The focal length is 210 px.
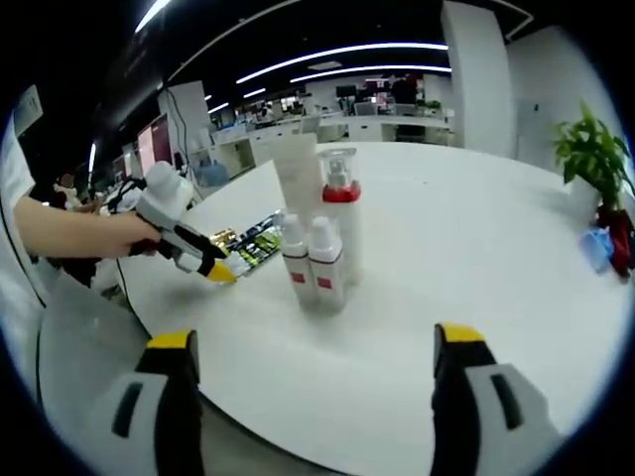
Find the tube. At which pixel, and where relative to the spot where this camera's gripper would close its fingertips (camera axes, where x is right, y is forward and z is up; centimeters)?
(298, 178), offset (-3.0, 9.2, 11.9)

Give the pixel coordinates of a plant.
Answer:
[594, 154]

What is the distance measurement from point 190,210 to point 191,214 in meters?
0.057

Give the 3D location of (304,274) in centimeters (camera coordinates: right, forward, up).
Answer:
(-1.2, 21.4, -3.9)

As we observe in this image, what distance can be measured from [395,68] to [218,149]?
4.649 m

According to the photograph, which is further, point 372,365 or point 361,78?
point 361,78

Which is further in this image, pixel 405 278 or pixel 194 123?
pixel 194 123

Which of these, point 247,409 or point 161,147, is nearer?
point 247,409

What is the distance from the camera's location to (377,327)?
0.207m

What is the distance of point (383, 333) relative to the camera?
0.652 feet

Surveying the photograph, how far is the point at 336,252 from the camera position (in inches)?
7.50

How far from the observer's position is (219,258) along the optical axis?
1.143ft

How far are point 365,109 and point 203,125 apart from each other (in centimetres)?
342.9

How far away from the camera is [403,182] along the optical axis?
50.5 centimetres

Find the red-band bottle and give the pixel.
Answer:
[340, 204]

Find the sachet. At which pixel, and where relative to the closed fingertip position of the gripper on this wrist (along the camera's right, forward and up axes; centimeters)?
(252,243), offset (-13.0, 25.2, 4.3)

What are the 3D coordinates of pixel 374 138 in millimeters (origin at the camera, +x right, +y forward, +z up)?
(666, 2101, 1117)

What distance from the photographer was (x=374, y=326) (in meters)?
0.209

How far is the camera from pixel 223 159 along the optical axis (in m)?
3.321

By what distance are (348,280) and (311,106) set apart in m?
5.469

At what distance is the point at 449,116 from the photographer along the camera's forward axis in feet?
10.751
